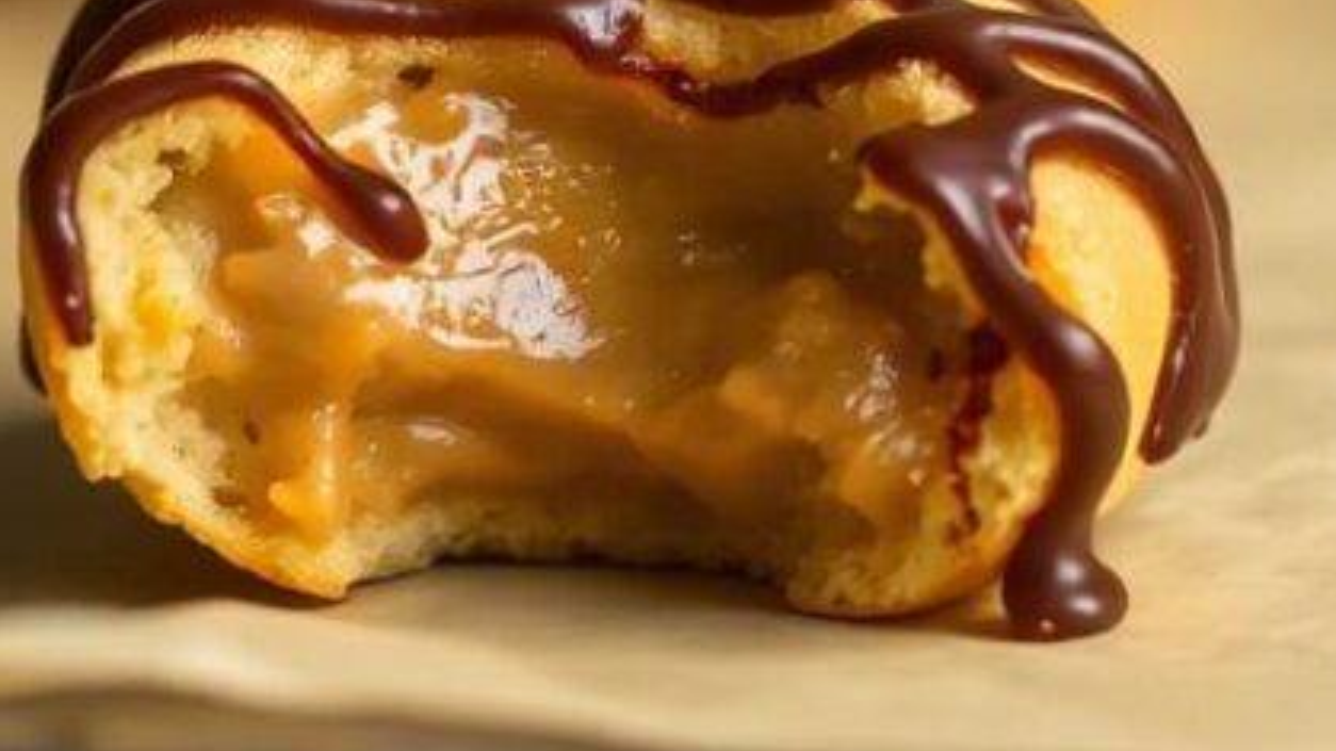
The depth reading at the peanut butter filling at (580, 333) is thirty-four centimetres.
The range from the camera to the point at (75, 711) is thirty-one centimetres.
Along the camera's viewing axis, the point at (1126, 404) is thirty-three centimetres out.
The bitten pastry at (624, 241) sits thirty-four centimetres from the camera.
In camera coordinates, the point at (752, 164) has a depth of thirty-four centimetres.
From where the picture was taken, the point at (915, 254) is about thirty-three centimetres away.
